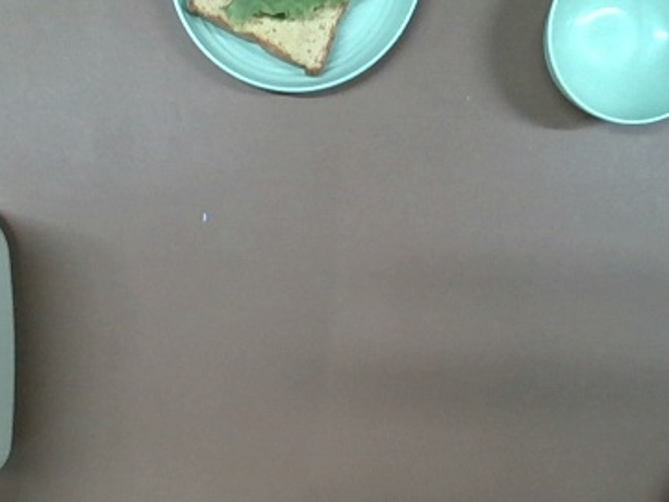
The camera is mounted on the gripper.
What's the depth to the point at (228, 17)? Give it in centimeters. 56.1 cm.
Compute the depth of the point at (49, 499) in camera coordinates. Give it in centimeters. 61.9 cm.
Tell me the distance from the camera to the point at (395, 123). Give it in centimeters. 60.4 cm.
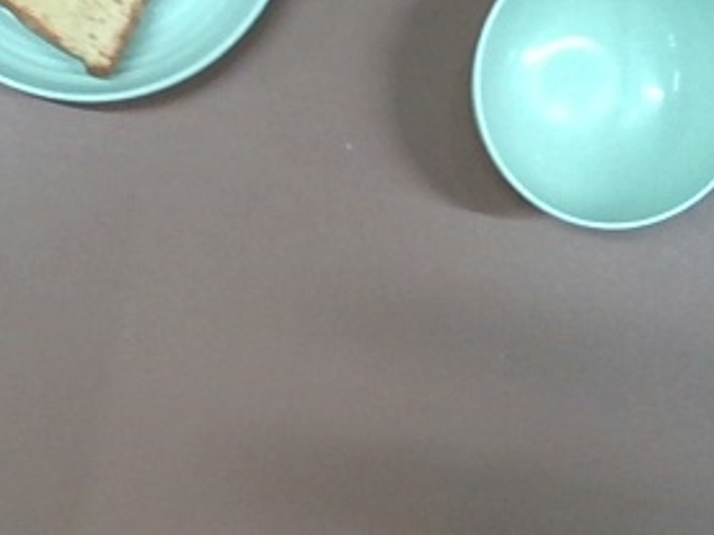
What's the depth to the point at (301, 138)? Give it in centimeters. 50.3 cm.
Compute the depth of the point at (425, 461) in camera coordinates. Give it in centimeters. 52.8 cm.
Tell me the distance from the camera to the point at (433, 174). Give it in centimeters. 51.6 cm.
